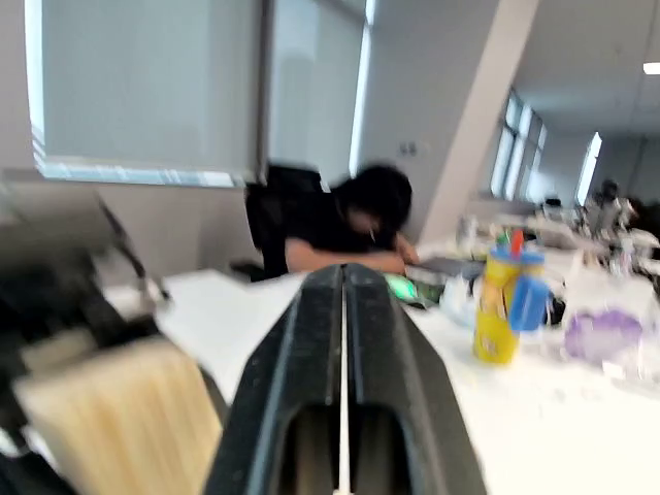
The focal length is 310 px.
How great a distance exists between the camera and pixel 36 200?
0.457 feet

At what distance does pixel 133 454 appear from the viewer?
111mm

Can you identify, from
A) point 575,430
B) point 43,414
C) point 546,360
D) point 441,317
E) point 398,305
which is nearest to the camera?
point 398,305

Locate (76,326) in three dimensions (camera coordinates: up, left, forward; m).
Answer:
(-0.028, 0.112, 0.136)

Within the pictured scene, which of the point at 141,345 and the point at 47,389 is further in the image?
the point at 141,345

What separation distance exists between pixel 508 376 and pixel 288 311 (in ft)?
1.691

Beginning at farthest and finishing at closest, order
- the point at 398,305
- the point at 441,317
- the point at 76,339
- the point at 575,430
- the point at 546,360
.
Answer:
the point at 441,317 → the point at 546,360 → the point at 575,430 → the point at 76,339 → the point at 398,305

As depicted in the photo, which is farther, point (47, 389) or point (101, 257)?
point (101, 257)

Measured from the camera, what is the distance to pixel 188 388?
0.410ft

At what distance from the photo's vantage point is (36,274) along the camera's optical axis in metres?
0.128

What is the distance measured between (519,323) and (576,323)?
196mm

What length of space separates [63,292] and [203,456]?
0.091 meters

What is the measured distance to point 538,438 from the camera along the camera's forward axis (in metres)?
0.362

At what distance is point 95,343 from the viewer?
0.137 meters

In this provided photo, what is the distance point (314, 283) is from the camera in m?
0.081

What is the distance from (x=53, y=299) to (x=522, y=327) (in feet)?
1.633

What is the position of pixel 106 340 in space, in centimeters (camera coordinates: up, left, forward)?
(-3.5, 10.1, 13.9)

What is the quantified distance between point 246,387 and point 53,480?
0.528ft

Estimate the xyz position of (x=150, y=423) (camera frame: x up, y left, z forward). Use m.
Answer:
(-0.059, 0.067, 0.114)

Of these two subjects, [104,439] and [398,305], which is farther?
[104,439]

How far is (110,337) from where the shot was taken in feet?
0.466

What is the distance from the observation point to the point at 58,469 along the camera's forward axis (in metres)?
0.103

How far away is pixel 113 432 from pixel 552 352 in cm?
63.3
